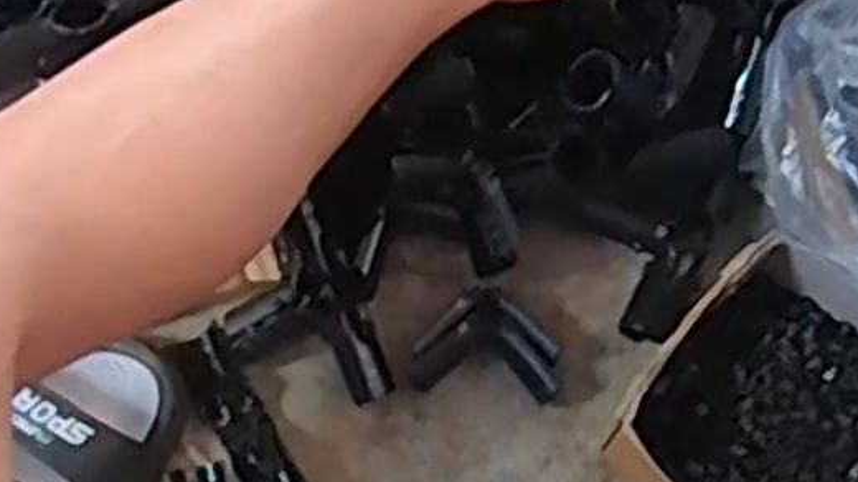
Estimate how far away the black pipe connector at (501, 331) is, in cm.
70.5
